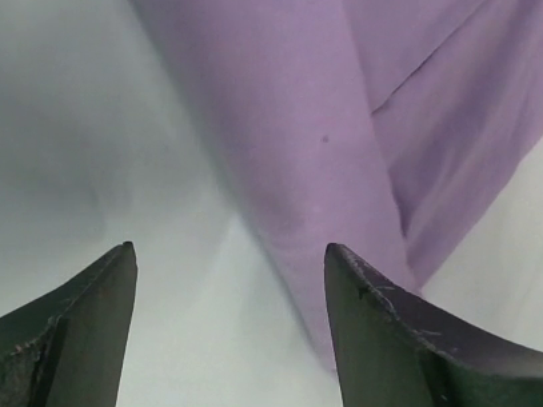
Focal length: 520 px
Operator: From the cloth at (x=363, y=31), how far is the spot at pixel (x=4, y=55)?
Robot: Roughly 4.9 inches.
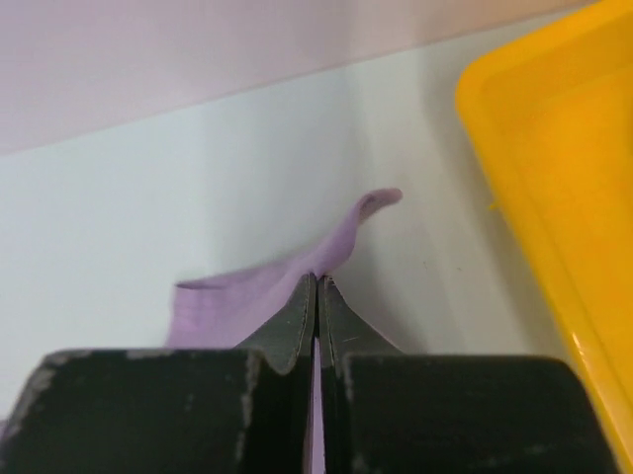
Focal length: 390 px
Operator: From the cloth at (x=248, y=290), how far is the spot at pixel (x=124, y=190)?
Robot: Roughly 5.3 inches.
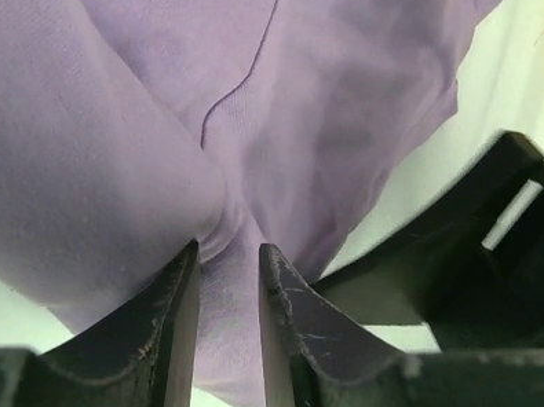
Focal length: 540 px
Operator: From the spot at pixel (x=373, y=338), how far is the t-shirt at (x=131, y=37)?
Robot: Roughly 3.7 inches.
